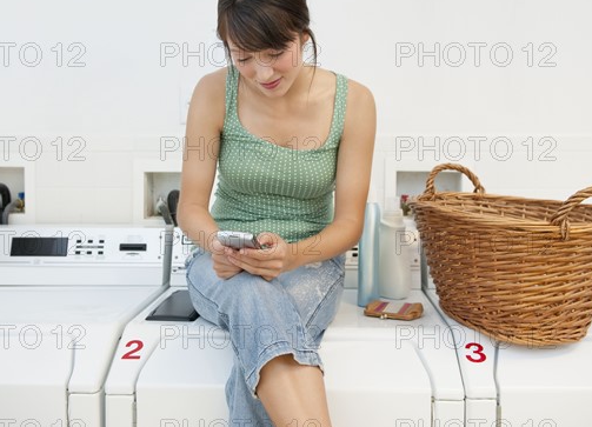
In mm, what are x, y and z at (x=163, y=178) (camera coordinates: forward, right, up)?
(2062, -424, 113)

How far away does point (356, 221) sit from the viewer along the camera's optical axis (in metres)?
1.49

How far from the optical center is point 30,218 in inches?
79.7

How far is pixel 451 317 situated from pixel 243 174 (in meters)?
0.58

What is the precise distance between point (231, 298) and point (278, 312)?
105 millimetres

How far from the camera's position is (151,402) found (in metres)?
1.28

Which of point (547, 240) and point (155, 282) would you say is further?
point (155, 282)

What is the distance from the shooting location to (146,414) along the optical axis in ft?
4.23

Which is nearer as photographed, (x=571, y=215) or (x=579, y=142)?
(x=571, y=215)

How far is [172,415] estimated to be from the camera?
1.28 meters

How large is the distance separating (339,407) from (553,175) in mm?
1125

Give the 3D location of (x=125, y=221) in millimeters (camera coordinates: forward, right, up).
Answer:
(2038, -538, -26)

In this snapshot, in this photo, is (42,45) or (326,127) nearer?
(326,127)

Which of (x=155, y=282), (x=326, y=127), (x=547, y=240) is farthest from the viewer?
(x=155, y=282)

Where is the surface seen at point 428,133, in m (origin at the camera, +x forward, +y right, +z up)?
(2.06, 0.42, 0.25)

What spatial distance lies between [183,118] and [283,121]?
2.16 feet

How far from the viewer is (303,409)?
1.16 m

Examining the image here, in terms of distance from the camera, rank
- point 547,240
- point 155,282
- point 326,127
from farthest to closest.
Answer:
1. point 155,282
2. point 326,127
3. point 547,240

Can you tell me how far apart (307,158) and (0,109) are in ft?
3.82

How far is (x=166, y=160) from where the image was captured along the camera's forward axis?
1999mm

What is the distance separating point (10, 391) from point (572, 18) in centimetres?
188

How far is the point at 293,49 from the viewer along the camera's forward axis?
1.32m

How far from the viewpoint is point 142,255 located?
5.86 ft
